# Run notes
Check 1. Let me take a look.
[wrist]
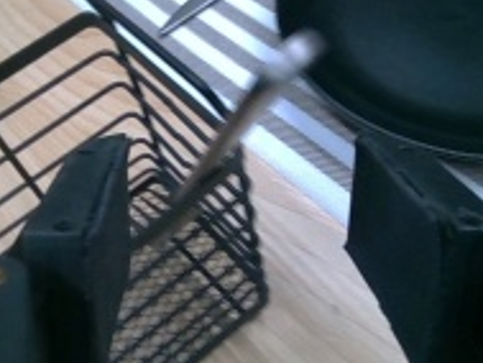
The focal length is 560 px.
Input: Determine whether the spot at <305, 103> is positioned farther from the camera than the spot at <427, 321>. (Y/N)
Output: Y
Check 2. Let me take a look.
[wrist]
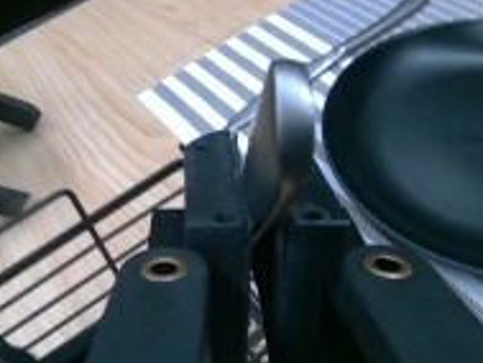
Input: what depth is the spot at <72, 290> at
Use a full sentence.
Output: In this image, the depth of the spot at <72, 290> is roughly 323 mm.
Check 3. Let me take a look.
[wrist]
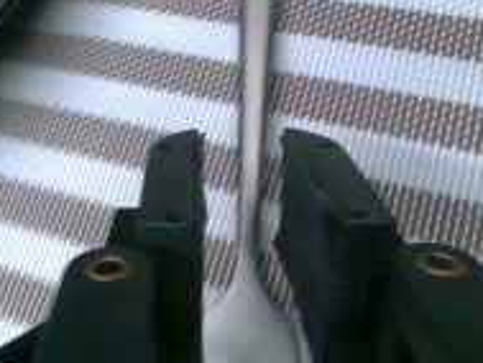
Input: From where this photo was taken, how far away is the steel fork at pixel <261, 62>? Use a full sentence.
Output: The camera sees the steel fork at pixel <261, 62> at a depth of 139 mm.
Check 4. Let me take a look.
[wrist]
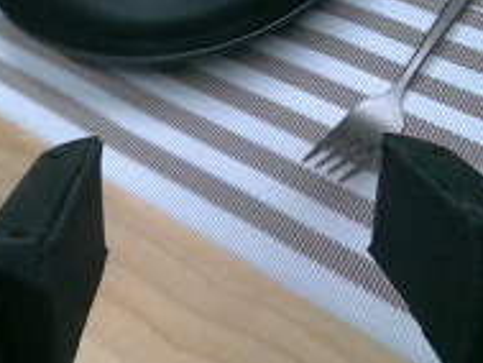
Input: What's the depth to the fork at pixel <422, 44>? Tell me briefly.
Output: The fork at pixel <422, 44> sits 255 mm from the camera.
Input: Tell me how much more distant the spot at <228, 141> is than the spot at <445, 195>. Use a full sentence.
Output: The range offset of the spot at <228, 141> beyond the spot at <445, 195> is 165 mm.
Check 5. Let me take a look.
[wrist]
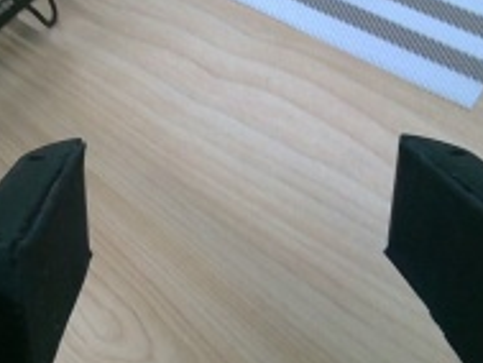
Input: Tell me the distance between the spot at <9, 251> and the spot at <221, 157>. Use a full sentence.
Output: The straight-line distance between the spot at <9, 251> and the spot at <221, 157> is 170 mm.
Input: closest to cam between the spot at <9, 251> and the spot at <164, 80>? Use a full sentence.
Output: Looking at the spot at <9, 251> and the spot at <164, 80>, what sits nearer the lens is the spot at <9, 251>.
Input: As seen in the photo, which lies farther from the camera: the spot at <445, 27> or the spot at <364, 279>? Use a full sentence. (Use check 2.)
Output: Between the spot at <445, 27> and the spot at <364, 279>, the object deeper in the scene is the spot at <445, 27>.
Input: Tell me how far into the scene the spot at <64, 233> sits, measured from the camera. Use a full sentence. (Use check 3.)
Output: Relative to the camera, the spot at <64, 233> sits at a depth of 141 mm.
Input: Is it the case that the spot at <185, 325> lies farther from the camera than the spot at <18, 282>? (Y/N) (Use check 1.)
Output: Y
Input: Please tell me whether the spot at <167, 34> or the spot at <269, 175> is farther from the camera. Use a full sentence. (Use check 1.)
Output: As for the spot at <167, 34> and the spot at <269, 175>, the farther away is the spot at <167, 34>.
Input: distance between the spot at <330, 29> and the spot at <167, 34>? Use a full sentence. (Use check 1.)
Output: The spot at <167, 34> lies at a distance from the spot at <330, 29> of about 103 mm.
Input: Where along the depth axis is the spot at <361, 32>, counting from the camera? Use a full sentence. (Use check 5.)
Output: The range from the camera to the spot at <361, 32> is 255 mm.
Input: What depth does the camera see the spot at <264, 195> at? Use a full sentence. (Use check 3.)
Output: The image puts the spot at <264, 195> at a depth of 127 mm.
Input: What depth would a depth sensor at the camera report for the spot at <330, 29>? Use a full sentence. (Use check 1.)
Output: Measured from the camera, the spot at <330, 29> is 318 mm away.
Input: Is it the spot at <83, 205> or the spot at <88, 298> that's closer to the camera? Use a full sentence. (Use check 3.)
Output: Of the spot at <83, 205> and the spot at <88, 298>, nearest the camera position is the spot at <88, 298>.
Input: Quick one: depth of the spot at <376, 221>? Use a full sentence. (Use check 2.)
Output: Seen from the camera, the spot at <376, 221> lies at a depth of 320 mm.
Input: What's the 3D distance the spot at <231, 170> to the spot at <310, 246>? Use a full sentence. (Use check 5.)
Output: The Euclidean distance from the spot at <231, 170> to the spot at <310, 246> measures 45 mm.
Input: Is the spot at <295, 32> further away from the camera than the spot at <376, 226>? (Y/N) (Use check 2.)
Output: Y
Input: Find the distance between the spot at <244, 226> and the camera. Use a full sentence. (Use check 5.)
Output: The estimated depth of the spot at <244, 226> from the camera is 221 mm.
